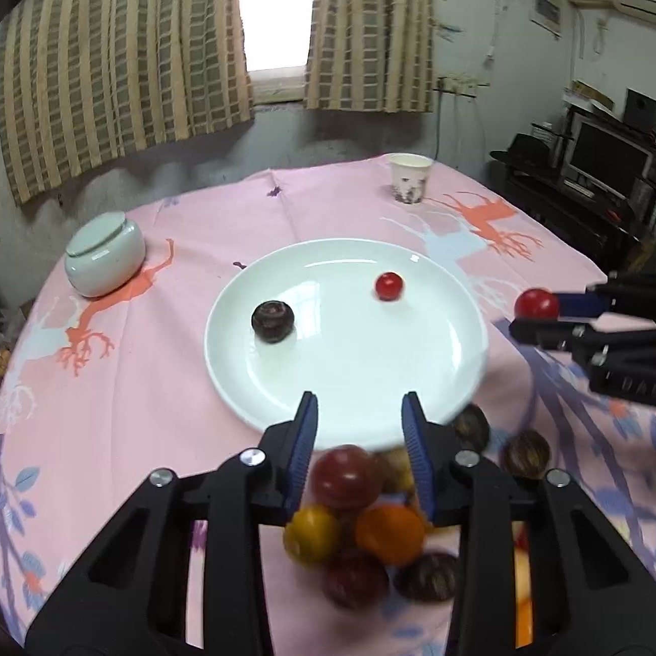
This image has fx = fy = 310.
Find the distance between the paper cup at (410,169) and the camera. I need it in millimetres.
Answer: 449 mm.
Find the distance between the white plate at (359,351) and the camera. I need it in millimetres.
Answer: 283 mm.
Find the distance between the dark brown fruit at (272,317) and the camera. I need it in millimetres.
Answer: 278 mm.
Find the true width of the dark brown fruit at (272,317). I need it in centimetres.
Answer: 4.0 cm.
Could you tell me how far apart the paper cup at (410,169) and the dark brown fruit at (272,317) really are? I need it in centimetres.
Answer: 33.4 cm.
